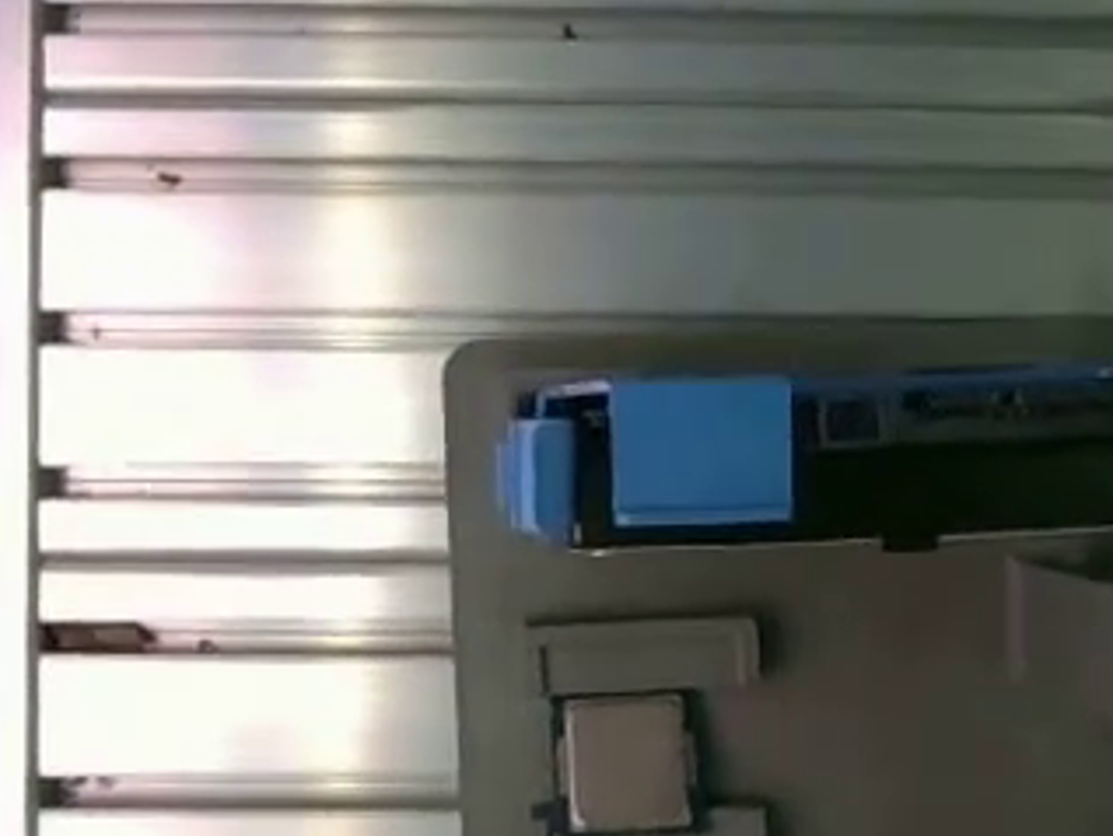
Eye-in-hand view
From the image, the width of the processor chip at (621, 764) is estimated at 33 mm.
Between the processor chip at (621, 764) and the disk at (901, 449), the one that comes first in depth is the disk.
